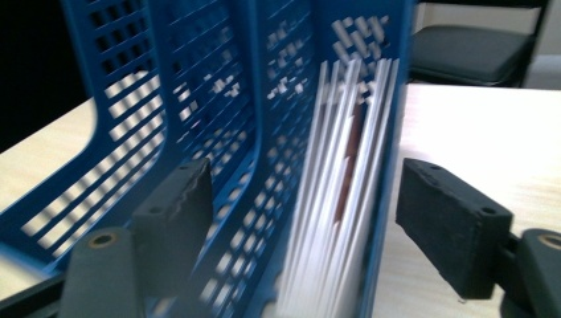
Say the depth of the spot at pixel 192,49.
23.9cm
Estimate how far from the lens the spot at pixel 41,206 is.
22.6cm
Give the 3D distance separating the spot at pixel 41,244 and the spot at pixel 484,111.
47.5cm
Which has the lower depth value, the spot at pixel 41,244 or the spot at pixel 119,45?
The spot at pixel 41,244
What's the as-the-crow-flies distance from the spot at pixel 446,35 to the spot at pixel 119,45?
118.3cm
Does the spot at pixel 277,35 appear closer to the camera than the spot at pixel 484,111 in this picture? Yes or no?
Yes
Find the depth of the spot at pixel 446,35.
107.9cm
